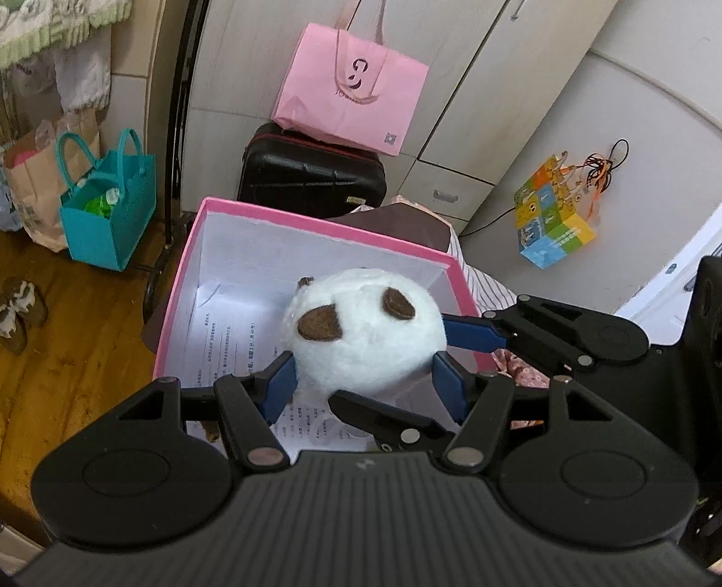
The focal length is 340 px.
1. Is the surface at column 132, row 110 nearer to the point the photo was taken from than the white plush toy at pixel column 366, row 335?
No
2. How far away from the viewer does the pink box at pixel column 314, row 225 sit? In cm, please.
Roughly 23.2 cm
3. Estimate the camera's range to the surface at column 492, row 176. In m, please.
Roughly 1.096 m
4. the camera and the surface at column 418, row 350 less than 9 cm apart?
No
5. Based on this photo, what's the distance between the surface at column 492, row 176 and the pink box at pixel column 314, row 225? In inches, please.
Roughly 41.8 in
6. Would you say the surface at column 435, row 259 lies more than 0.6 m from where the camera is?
No
